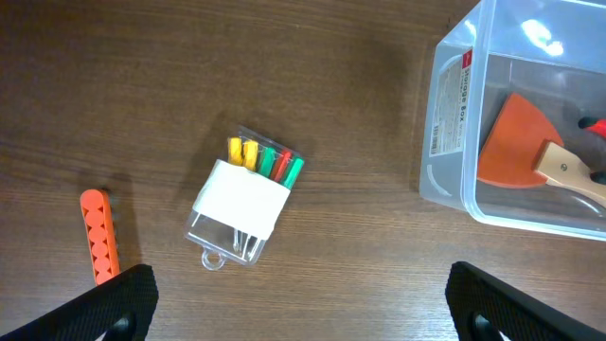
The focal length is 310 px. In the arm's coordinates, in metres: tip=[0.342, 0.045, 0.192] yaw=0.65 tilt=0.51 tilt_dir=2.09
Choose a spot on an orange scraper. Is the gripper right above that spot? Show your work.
Orange scraper: at (526, 161)
Going straight down, the gripper lands at: (286, 217)
Gap right in the picture ≈ 0.243 m
Gap up in the picture ≈ 0.059 m
Picture right, in the arm's axes = (cos(yaw), sin(yaw)) = (cos(0.65), sin(0.65)) = (0.796, 0.605)
Picture up, in the arm's axes = (-sin(yaw), cos(yaw)) = (-0.605, 0.796)
Move = gap right * picture right + gap up * picture up = 0.243 * (0.796, 0.605) + 0.059 * (-0.605, 0.796) = (0.158, 0.194) m
Goal = tip + move = (0.342, 0.045) + (0.158, 0.194) = (0.500, 0.239) m
Length of the move = sqrt(0.158^2 + 0.194^2) = 0.250 m
Lined up (within 0.02 m)? 0.250 >= 0.02, so no
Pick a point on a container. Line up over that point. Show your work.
Container: at (525, 47)
Going straight down, the gripper lands at: (286, 217)
Gap right in the picture ≈ 0.232 m
Gap up in the picture ≈ 0.170 m
Picture right, in the arm's axes = (cos(yaw), sin(yaw)) = (cos(0.65), sin(0.65)) = (0.796, 0.605)
Picture up, in the arm's axes = (-sin(yaw), cos(yaw)) = (-0.605, 0.796)
Move = gap right * picture right + gap up * picture up = 0.232 * (0.796, 0.605) + 0.170 * (-0.605, 0.796) = (0.082, 0.276) m
Goal = tip + move = (0.342, 0.045) + (0.082, 0.276) = (0.424, 0.321) m
Length of the move = sqrt(0.082^2 + 0.276^2) = 0.288 m
Lined up already (within 0.02 m)? 0.288 >= 0.02, so no
